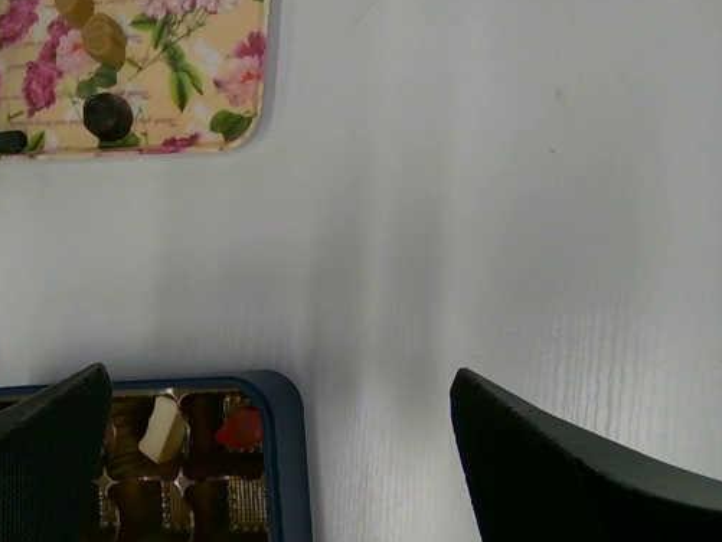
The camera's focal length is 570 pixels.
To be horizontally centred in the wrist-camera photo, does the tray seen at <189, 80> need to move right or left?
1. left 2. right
2.
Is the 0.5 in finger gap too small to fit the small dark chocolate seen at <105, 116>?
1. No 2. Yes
2.
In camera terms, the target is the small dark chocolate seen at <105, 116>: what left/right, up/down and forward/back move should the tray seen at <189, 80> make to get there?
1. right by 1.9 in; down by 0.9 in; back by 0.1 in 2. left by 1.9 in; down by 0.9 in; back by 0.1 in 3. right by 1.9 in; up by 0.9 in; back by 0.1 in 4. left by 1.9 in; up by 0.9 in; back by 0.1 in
2.
